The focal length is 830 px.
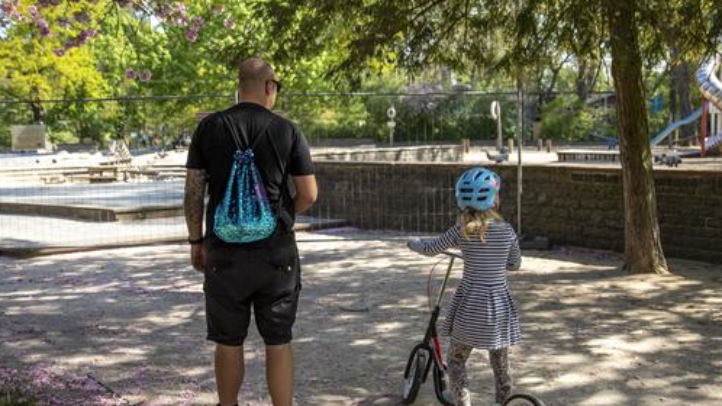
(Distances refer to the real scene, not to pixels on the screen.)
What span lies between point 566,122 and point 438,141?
825 inches

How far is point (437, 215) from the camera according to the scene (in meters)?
12.7

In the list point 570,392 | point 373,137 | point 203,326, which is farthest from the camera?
point 373,137

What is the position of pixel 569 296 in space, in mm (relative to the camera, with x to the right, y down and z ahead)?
(1996, 897, 7959)

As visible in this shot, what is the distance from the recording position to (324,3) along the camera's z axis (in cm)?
905

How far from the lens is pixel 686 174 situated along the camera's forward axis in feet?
32.4

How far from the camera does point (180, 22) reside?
9.63 metres

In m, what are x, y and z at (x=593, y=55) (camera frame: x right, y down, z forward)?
(2.47, -1.56, 8.85)

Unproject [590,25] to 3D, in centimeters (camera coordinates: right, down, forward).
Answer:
(229, -177, 832)

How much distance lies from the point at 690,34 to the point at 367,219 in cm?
663

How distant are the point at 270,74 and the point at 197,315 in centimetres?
381

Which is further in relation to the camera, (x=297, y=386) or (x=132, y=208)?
(x=132, y=208)

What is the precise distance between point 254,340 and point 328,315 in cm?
102

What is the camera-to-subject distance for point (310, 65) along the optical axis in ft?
127

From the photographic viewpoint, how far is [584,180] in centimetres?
1080

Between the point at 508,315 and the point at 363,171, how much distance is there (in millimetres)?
9830

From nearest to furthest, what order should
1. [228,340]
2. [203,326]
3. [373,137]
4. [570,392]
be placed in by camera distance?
[228,340], [570,392], [203,326], [373,137]

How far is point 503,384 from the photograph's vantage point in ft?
13.7

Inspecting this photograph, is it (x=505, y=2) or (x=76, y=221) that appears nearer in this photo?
(x=505, y=2)

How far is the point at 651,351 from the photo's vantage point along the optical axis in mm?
6001

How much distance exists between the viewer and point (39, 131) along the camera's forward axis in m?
33.5

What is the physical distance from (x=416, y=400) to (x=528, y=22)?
4945 mm
